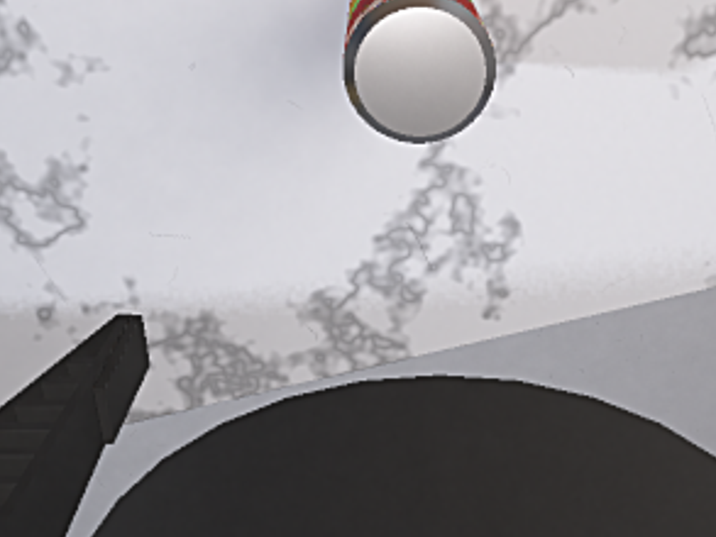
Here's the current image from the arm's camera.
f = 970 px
Where along the depth axis is the can at x=416, y=47, counting from the camera?
A: 6.0 in
B: 12.7 in
B: 12.7 in

Quick one: depth of the spot at x=521, y=181?
A: 13.3 in
B: 19.2 in
B: 19.2 in

What's the camera's distance to the spot at x=599, y=91?
A: 9.5 in
B: 35.2 in
C: 18.3 in
C: 18.3 in

